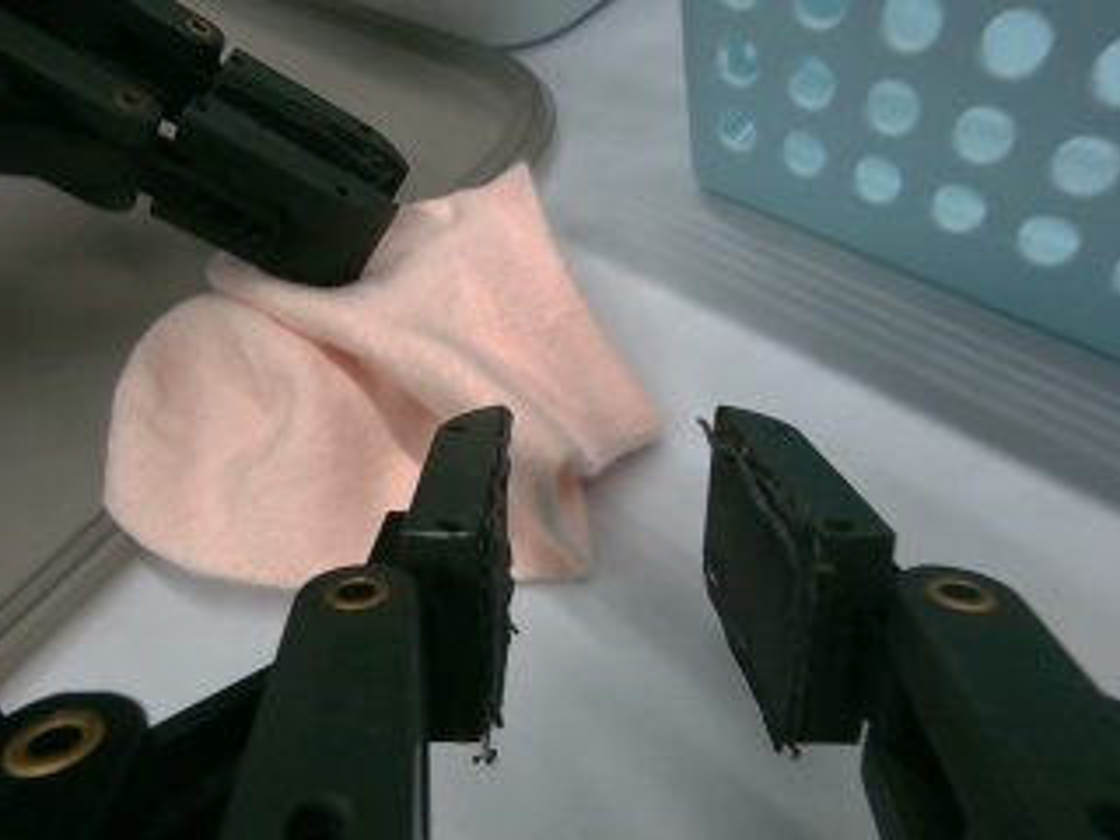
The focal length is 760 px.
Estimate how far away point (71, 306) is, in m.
0.191
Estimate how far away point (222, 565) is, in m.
0.138
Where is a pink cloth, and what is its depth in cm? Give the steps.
Position in the image: (292, 386)
Opposite edges: (107, 503), (613, 350)
Size in the image = sqrt((613 - 107)^2 + (503 - 350)^2) = 529 px
Physical size ≈ 10.1 cm
Distance = focal length * physical size / size in the image = 760 * 10.1 / 529 = 14.5 cm
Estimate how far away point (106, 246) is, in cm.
20.3
